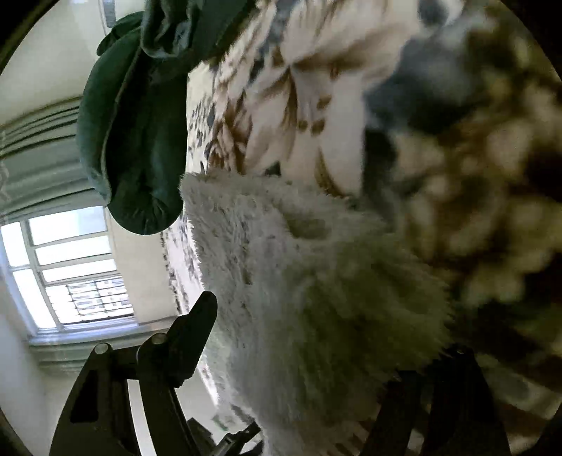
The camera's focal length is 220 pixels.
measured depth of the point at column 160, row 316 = 2000 millimeters
